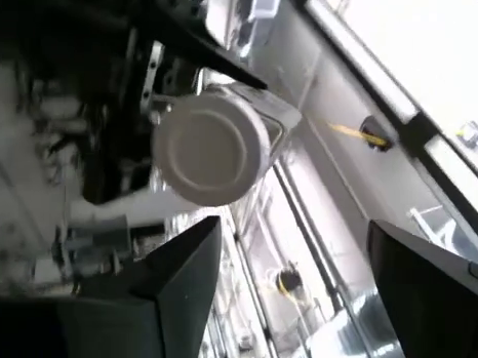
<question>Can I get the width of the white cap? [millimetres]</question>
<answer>about 42 millimetres</answer>
